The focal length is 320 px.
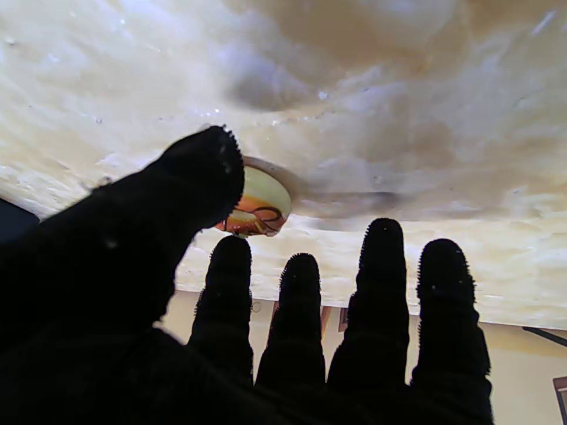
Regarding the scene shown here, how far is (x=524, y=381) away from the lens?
311 millimetres

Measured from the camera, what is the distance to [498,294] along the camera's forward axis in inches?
9.78

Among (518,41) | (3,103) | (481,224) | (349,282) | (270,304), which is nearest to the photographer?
(518,41)

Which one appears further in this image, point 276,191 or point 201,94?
point 276,191

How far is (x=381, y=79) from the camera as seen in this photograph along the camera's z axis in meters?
0.091

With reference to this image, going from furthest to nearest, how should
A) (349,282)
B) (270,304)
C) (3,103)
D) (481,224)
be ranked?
(270,304) > (349,282) > (481,224) > (3,103)

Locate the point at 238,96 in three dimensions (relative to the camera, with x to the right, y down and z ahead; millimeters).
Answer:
(-15, -38, 105)

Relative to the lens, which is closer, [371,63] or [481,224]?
[371,63]

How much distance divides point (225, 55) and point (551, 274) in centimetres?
22.3

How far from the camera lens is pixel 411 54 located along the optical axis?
83mm

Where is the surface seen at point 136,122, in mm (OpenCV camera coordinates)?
(-58, -35, 126)

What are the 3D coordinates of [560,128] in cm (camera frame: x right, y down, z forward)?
(8.2, -2.5, 9.6)

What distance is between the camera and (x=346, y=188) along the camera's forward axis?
0.146 meters

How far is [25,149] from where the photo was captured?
0.523 ft

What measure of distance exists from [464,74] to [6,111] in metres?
0.170

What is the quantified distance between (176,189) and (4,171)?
193mm

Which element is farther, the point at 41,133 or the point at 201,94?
the point at 41,133

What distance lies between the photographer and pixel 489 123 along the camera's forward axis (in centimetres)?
9.9

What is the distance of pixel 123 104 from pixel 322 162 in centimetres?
7.8

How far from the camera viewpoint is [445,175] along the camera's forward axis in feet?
0.414

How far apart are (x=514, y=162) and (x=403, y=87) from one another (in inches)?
2.12

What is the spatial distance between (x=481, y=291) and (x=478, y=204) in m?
0.143

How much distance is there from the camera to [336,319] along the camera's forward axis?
0.404m
